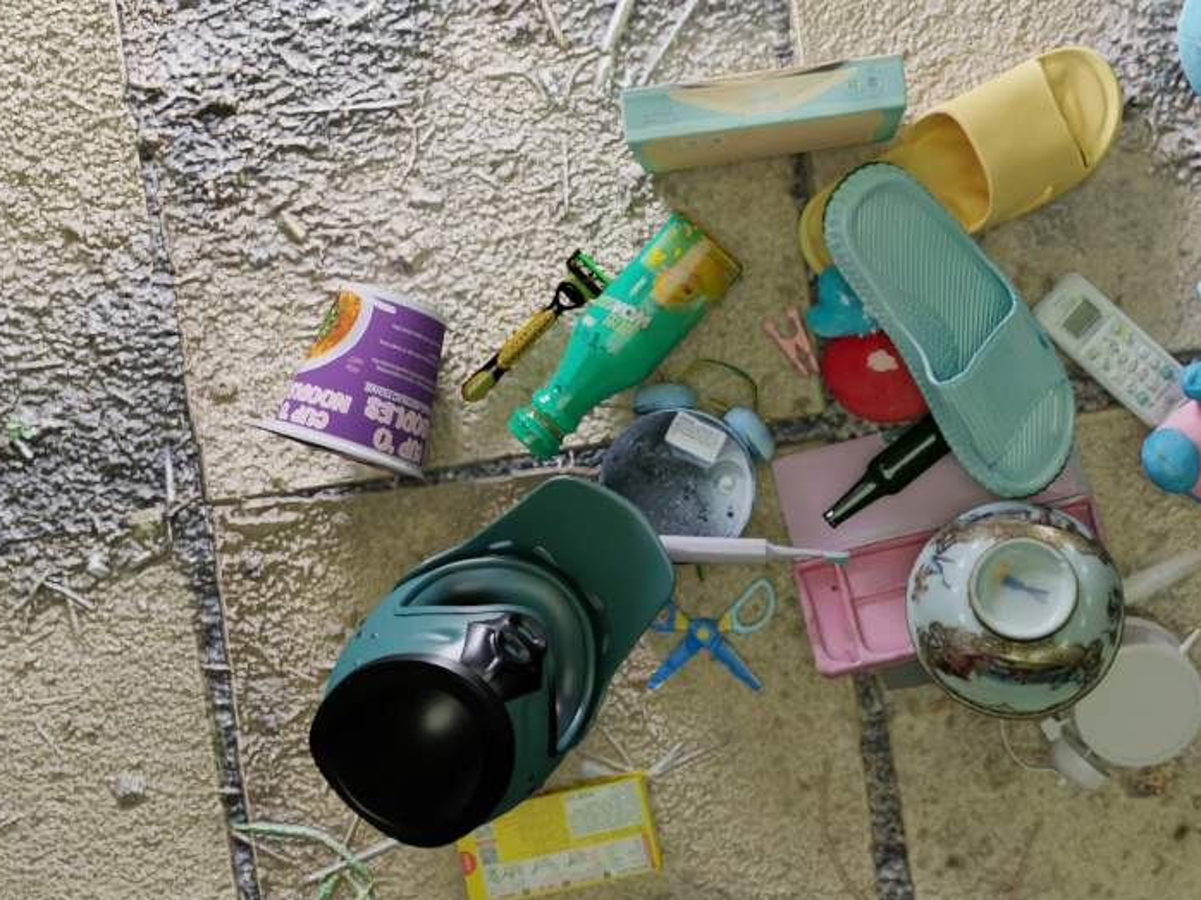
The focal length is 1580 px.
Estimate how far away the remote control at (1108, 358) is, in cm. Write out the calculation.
Edge pixels: (1048, 291), (1175, 405)
Real span across the view ≈ 12.7 cm
Apparent span = √((1175 - 1048)² + (405 - 291)²) = 171 px
Depth = focal length · real span / apparent span = 1580 · 12.7 / 171 = 117.3 cm
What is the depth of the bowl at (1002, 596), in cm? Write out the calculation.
Edge pixels: (906, 614), (1125, 615)
Real span across the view ≈ 15.4 cm
Apparent span = √((1125 - 906)² + (615 - 614)²) = 219 px
Depth = focal length · real span / apparent span = 1580 · 15.4 / 219 = 111.1 cm
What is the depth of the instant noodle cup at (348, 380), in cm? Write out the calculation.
Edge pixels: (254, 420), (419, 477)
Real span across the view ≈ 13.0 cm
Apparent span = √((419 - 254)² + (477 - 420)²) = 175 px
Depth = focal length · real span / apparent span = 1580 · 13.0 / 175 = 117.4 cm
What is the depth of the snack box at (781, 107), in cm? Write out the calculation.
Edge pixels: (624, 133), (906, 96)
Real span across the view ≈ 20.3 cm
Apparent span = √((906 - 624)² + (133 - 96)²) = 284 px
Depth = focal length · real span / apparent span = 1580 · 20.3 / 284 = 112.9 cm
